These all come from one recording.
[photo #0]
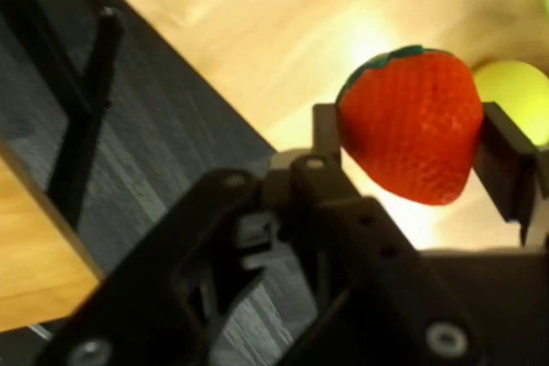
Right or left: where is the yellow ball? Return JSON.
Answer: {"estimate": "right"}
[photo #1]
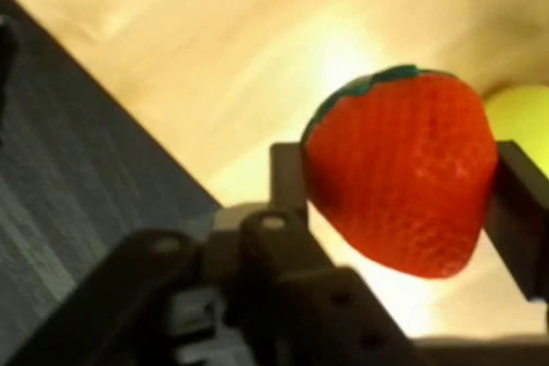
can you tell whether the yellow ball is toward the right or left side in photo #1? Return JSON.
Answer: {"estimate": "right"}
